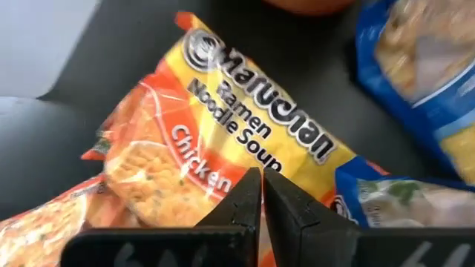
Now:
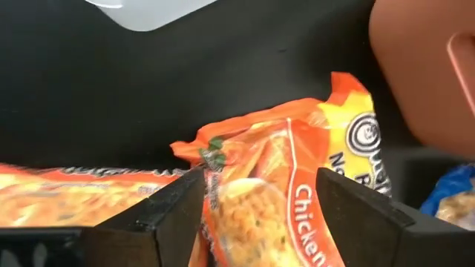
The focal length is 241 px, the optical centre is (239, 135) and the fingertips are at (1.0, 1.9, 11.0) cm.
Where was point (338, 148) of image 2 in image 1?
[188, 77]
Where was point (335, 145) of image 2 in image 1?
[183, 76]
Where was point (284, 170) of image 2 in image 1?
[151, 123]
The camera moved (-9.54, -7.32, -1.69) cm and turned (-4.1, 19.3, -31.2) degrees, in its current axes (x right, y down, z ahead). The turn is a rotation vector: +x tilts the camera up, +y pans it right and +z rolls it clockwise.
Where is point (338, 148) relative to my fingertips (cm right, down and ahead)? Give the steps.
In image 1: (188, 77)
Lens distortion: small
Without the rotation = (188, 77) rotated by (4.1, -19.3, 31.2) degrees = (146, 7)
Disparity in x = 146 − 338 = -192 px
Pixels from centre = 146 − 239 = -93 px
Depth = (focal length × move right − pixels from centre × move ahead) / disparity = (241 × (-9.54) − (-93) × (-1.69)) / (-192) = (-2299.14 − 157.17) / (-192) = -2456.31 / (-192) = 12.8 cm
Right of the camera = (x − centre x) × depth / focal length = (338 − 239) × 12.8 / 241 = 5.3 cm
Down from the camera = (y − centre y) × depth / focal length = (148 − 135) × 12.8 / 241 = 0.7 cm
Offset = (right, down, depth) − fingertips = (5.3, 0.7, 12.8) − (1.0, 1.9, 11.0) = (4.3, -1.2, 1.8) cm
Between the fingers? no
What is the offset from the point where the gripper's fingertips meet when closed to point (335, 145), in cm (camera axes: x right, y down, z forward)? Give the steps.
In image 1: (183, 76)
Lens distortion: small
Without the rotation = (183, 76) rotated by (4.1, -19.3, 31.2) degrees = (141, 2)
Disparity in x = 141 − 335 = -194 px
Pixels from centre = 141 − 239 = -98 px
Depth = (focal length × move right − pixels from centre × move ahead) / disparity = (241 × (-9.54) − (-98) × (-1.69)) / (-194) = (-2299.14 − 165.62) / (-194) = -2464.76 / (-194) = 12.7 cm
Right of the camera = (x − centre x) × depth / focal length = (335 − 239) × 12.7 / 241 = 5.1 cm
Down from the camera = (y − centre y) × depth / focal length = (145 − 135) × 12.7 / 241 = 0.5 cm
Offset = (right, down, depth) − fingertips = (5.1, 0.5, 12.7) − (1.0, 1.9, 11.0) = (4.1, -1.4, 1.7) cm
Between the fingers? no
